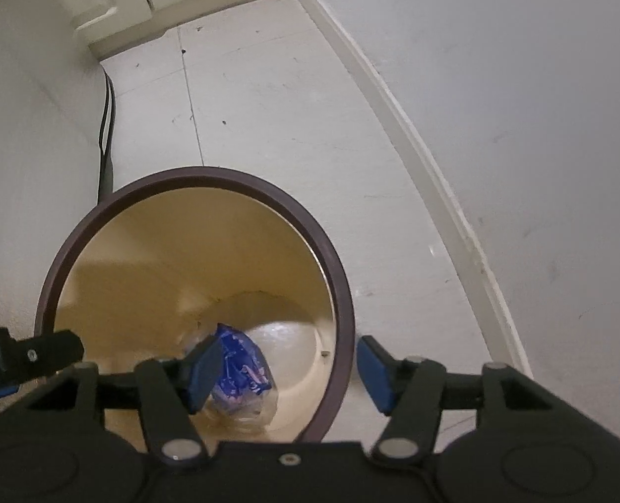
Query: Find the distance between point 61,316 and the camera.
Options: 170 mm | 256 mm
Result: 256 mm
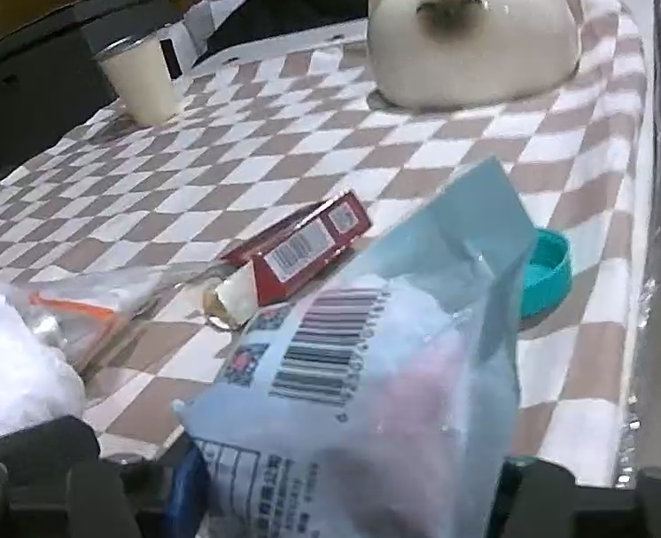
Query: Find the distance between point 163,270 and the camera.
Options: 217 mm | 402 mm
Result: 402 mm
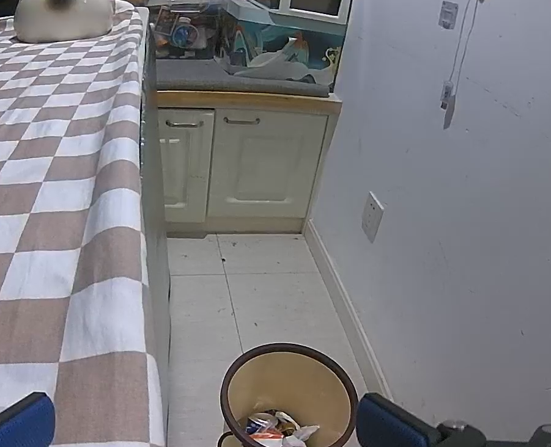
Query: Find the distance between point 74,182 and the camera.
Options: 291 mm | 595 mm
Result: 291 mm
